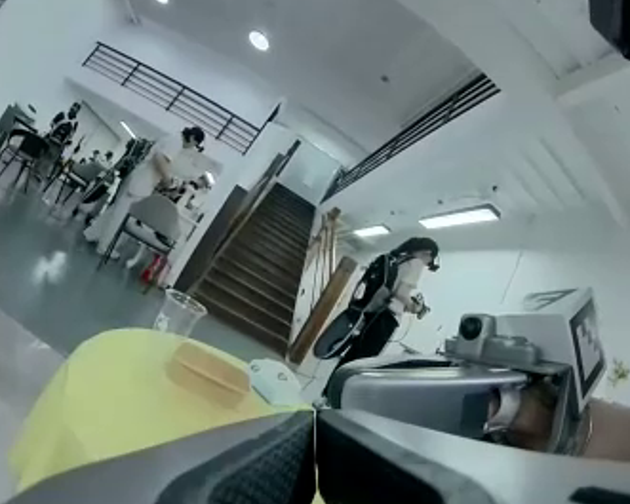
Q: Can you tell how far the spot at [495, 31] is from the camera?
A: About 1.24 meters.
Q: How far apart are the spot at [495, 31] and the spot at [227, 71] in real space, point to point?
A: About 6.81 meters.
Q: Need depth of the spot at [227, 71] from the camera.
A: About 6.35 meters.
